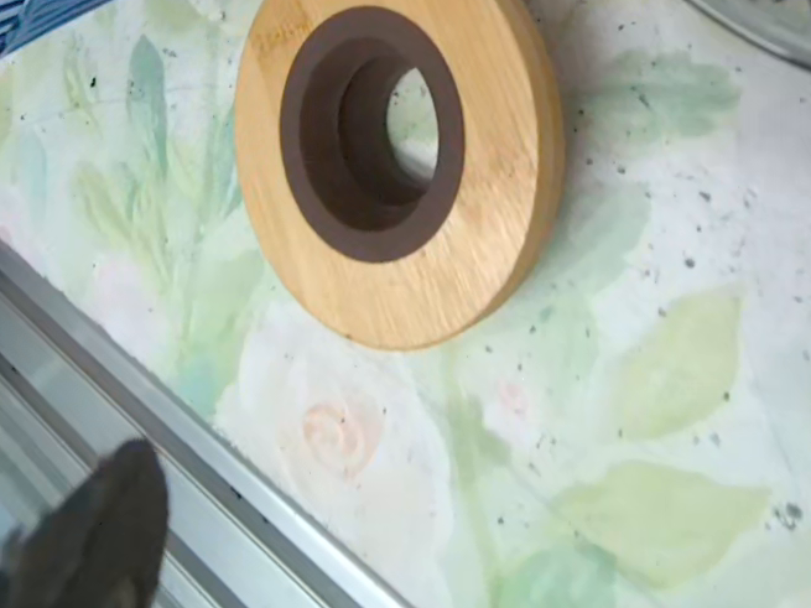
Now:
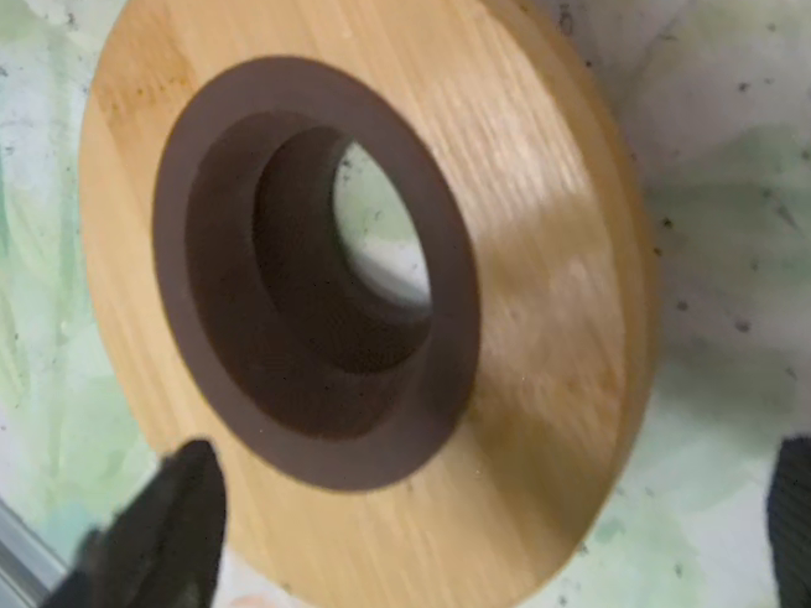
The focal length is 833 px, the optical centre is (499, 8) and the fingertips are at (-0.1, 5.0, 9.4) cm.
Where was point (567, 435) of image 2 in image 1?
[509, 206]
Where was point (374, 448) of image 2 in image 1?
[404, 232]
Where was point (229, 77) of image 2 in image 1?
[331, 20]
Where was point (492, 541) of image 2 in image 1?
[468, 276]
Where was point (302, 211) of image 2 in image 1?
[368, 118]
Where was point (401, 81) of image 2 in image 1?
[428, 18]
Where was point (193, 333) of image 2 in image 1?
[301, 178]
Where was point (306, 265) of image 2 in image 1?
[368, 154]
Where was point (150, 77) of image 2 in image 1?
[284, 26]
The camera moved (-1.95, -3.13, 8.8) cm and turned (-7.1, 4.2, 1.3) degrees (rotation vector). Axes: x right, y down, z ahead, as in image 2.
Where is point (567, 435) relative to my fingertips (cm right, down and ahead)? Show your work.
Same point in image 1: (509, 206)
Lens distortion: small
With the camera's turn undone = (509, 206) rotated by (7.1, -4.2, -1.3) degrees = (451, 100)
Parallax in y = 100 − 435 = -335 px
Pixels from centre = 100 − 8 = 92 px
Depth = (focal length × move down − pixels from centre × move ahead) ÷ parallax = (833 × (-3.13) − 92 × 8.8) ÷ (-335) = (-2607.29 − 809.6) ÷ (-335) = -3416.89 ÷ (-335) = 10.2 cm
Right of the camera ≈ 0.8 cm
Down from the camera ≈ 4.9 cm
From the fingertips = (right, down, depth) − fingertips = (0.8, 4.9, 10.2) − (-0.1, 5.0, 9.4) = (0.9, -0.1, 0.8) cm
Between the fingers? maybe
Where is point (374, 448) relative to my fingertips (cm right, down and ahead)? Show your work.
Same point in image 1: (404, 232)
Lens distortion: small
With the camera's turn undone = (404, 232) rotated by (7.1, -4.2, -1.3) degrees = (349, 129)
Parallax in y = 129 − 448 = -319 px
Pixels from centre = 129 − 8 = 121 px
Depth = (focal length × move down − pixels from centre × move ahead) ÷ parallax = (833 × (-3.13) − 121 × 8.8) ÷ (-319) = (-2607.29 − 1064.8) ÷ (-319) = -3672.09 ÷ (-319) = 11.5 cm
Right of the camera ≈ -1.7 cm
Down from the camera ≈ 5.7 cm
From the fingertips = (right, down, depth) − fingertips = (-1.7, 5.7, 11.5) − (-0.1, 5.0, 9.4) = (-1.6, 0.7, 2.1) cm
Between the fingers? no
